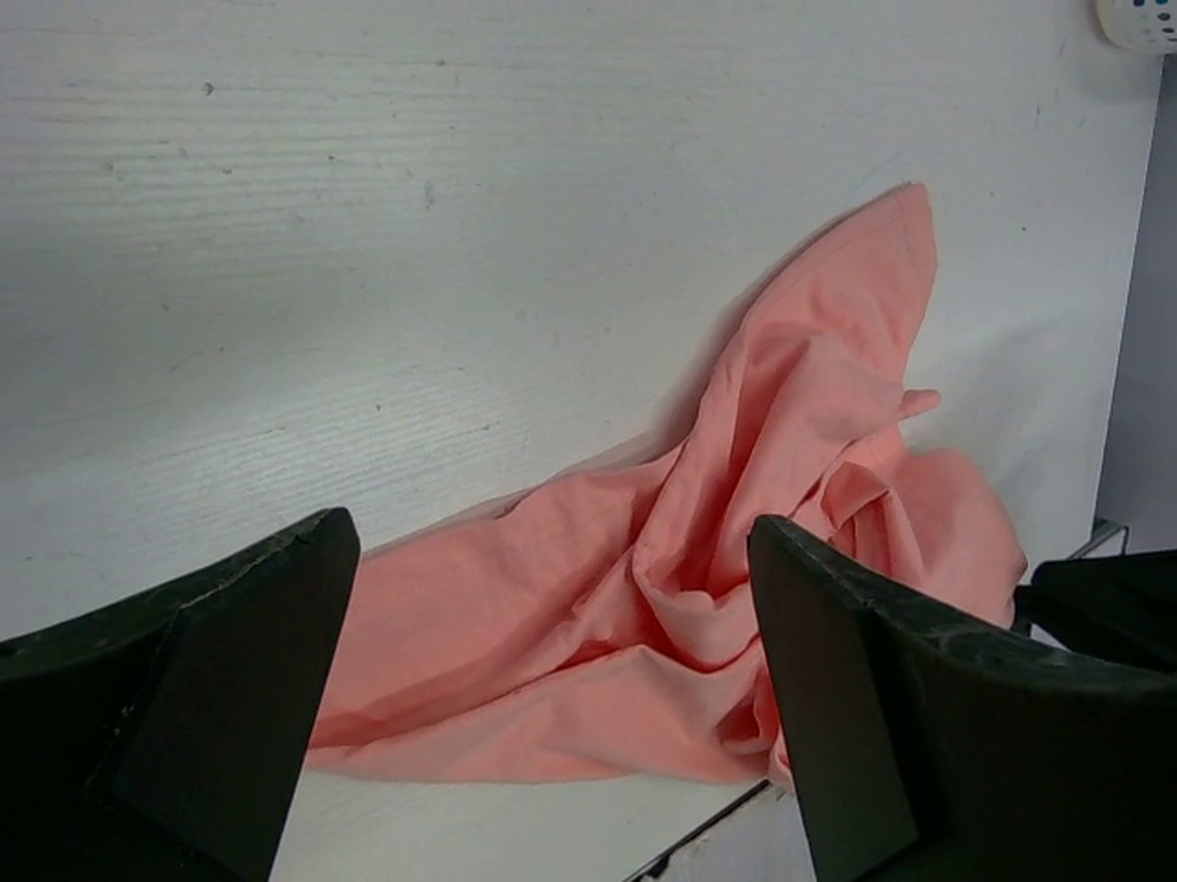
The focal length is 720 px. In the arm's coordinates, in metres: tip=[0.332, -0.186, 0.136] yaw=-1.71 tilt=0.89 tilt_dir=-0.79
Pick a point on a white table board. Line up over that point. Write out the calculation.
White table board: at (387, 261)
Spot straight below the gripper: (350, 436)
Offset right in the image ≈ 0.015 m
Offset up in the image ≈ 0.057 m
Image right, in the arm's axes = (cos(yaw), sin(yaw)) = (cos(-1.71), sin(-1.71)) = (-0.139, -0.990)
Image up, in the arm's axes = (-sin(yaw), cos(yaw)) = (0.990, -0.139)
Move = offset right · image right + offset up · image up = 0.015 · (-0.139, -0.990) + 0.057 · (0.990, -0.139) = (0.054, -0.023) m
New position = tip + move = (0.332, -0.186) + (0.054, -0.023) = (0.386, -0.209) m
Distance to move = √(0.054² + (-0.023)²) = 0.059 m
Lined up already (within 0.02 m)? 0.059 ≥ 0.02, so no
